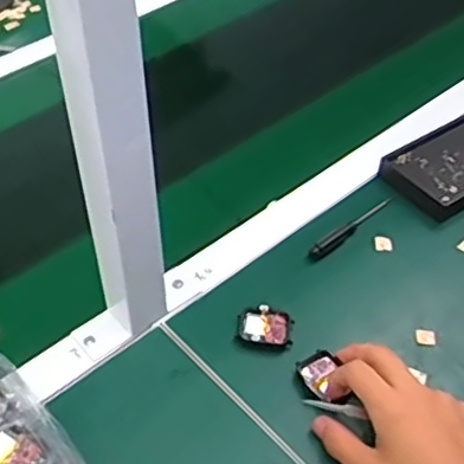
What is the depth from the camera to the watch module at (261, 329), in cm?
61.2
